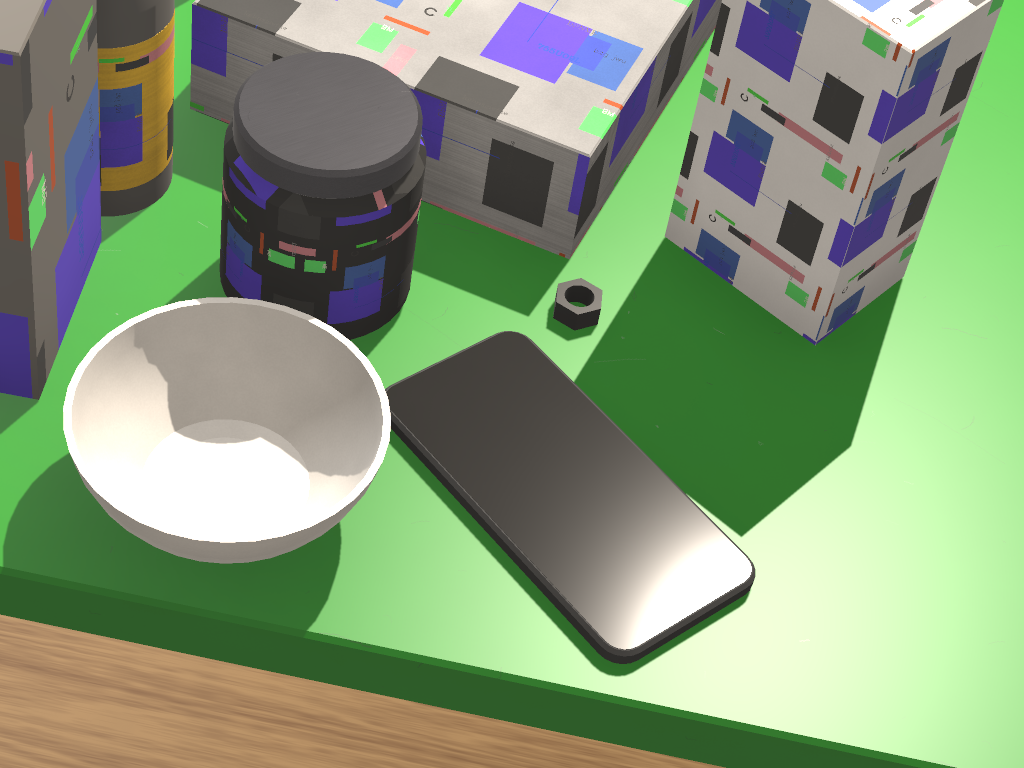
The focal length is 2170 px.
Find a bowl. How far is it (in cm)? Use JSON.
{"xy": [226, 427], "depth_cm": 85.8}
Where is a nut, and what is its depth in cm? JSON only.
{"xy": [580, 295], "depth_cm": 93.2}
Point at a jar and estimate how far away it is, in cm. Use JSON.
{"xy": [323, 190], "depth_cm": 83.4}
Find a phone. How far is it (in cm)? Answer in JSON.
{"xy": [568, 496], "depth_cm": 85.1}
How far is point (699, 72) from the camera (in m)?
1.05
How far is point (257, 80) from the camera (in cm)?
85.8
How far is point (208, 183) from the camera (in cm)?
95.6
